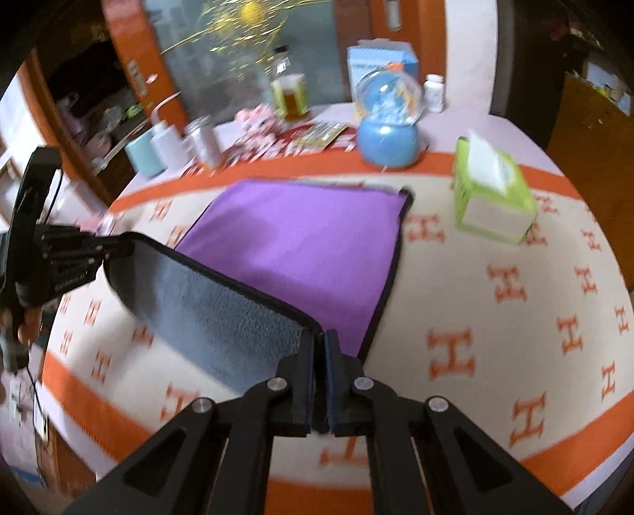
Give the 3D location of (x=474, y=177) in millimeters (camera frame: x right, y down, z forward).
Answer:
(178, -108, 218)

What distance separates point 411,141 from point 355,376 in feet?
1.09

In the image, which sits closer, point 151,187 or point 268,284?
point 268,284

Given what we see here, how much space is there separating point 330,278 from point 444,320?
0.12 meters

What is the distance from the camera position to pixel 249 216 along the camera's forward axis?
30.9 cm

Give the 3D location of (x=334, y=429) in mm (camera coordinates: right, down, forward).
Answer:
(5, 48, 63)

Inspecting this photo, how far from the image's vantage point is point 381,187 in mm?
314

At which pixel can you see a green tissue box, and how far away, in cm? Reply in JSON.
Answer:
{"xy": [491, 198], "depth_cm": 20.5}

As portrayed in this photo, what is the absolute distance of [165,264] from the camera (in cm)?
18.1

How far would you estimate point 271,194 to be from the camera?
1.075 feet

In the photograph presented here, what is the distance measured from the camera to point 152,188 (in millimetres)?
450

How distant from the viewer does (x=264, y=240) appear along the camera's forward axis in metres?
0.28

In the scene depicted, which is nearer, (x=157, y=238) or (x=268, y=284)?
(x=268, y=284)

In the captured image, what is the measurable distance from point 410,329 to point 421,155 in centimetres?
30.1

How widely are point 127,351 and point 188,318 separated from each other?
6.57 inches

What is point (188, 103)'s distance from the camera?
562 millimetres

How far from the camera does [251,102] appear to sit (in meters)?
0.60

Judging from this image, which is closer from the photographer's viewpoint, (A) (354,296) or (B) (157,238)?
(A) (354,296)

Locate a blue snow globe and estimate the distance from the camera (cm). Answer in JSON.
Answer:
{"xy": [390, 131], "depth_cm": 28.6}
